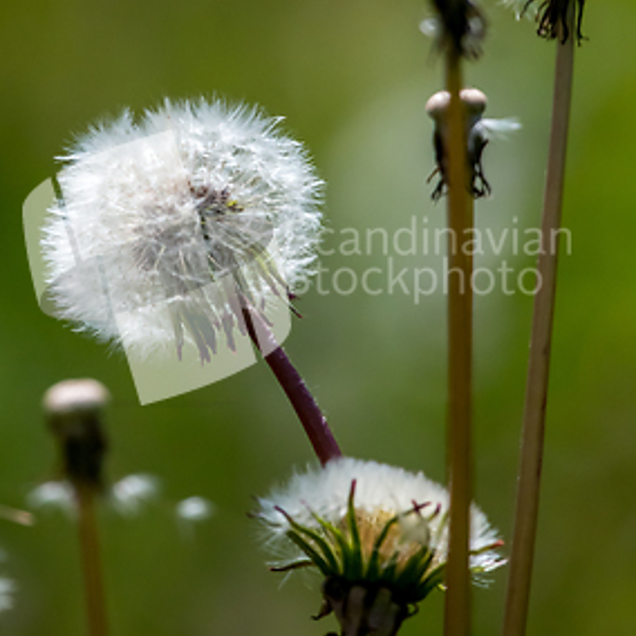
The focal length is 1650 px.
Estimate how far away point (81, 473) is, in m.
0.206
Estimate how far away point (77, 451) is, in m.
0.208
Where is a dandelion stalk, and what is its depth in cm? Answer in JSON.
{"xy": [558, 25], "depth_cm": 24.1}
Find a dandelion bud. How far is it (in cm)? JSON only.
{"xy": [370, 531], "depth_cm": 23.8}
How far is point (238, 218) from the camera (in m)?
0.282
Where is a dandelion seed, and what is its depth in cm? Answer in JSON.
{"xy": [180, 225], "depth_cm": 27.6}
